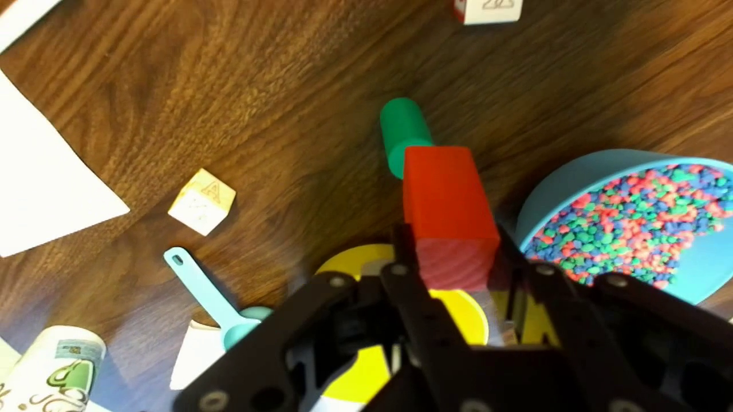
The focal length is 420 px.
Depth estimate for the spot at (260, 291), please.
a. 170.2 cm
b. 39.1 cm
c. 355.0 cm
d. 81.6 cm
b
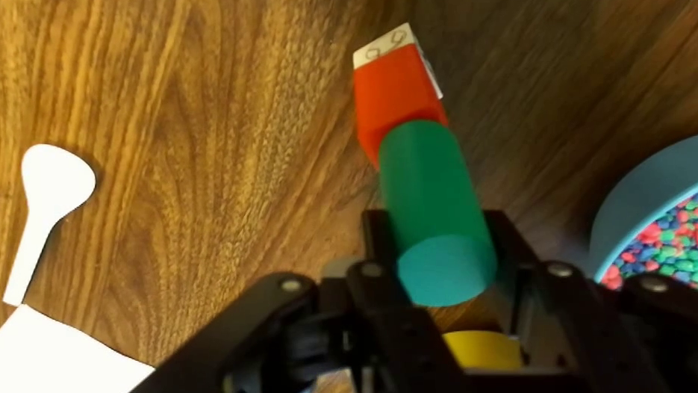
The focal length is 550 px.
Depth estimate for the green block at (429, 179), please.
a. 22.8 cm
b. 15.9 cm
b
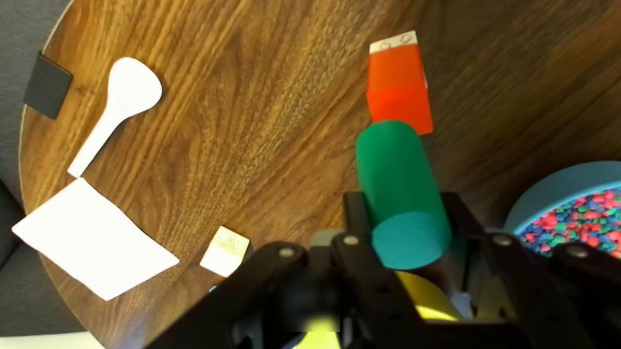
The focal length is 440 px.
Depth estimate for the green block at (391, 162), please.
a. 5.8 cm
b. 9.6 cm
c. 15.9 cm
c
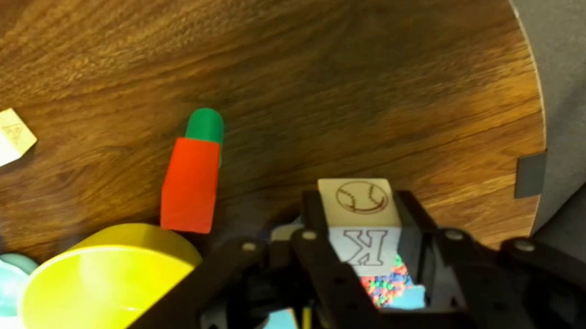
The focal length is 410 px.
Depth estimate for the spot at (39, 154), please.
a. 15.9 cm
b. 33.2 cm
b
